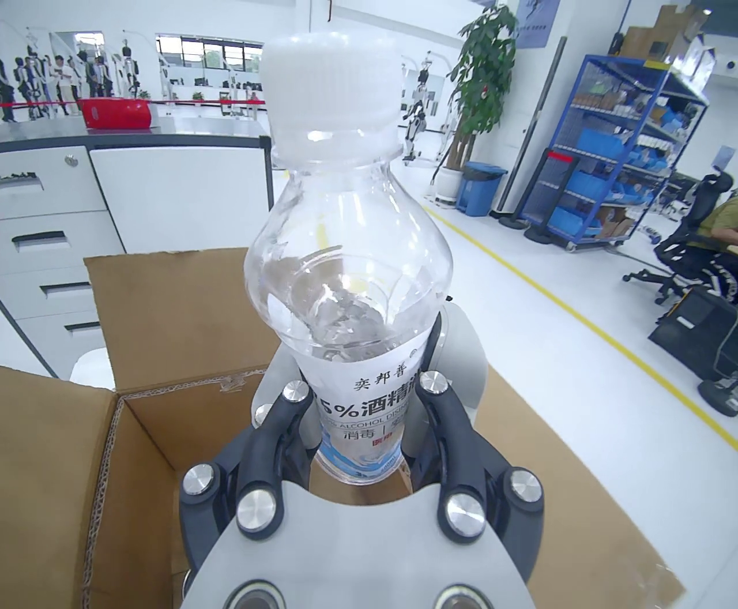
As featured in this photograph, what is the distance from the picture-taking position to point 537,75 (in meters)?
2.52

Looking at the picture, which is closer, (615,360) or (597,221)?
(615,360)

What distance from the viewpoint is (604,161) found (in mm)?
2557

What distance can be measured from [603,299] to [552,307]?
2.134ft

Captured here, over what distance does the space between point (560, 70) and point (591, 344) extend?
2.69 m

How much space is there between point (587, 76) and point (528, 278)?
7.280 feet

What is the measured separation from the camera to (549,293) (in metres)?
2.10

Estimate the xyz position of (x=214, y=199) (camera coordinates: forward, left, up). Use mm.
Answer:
(646, 338, 266)

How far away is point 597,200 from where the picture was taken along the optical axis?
2.62 metres

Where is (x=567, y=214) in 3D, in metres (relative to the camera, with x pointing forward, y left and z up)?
(2.846, -2.218, 1.053)

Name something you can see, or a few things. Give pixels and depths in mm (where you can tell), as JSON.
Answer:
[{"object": "white cap", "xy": [330, 81]}, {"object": "box", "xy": [145, 393], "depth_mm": 264}]

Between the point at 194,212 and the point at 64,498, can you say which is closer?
the point at 64,498

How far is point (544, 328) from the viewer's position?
1754mm

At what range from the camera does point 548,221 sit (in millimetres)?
2982

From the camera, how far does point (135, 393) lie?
0.26 meters

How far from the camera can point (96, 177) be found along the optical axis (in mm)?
538

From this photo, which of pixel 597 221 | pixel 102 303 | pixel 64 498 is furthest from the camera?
pixel 597 221

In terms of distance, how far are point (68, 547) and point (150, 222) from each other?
2.123 ft
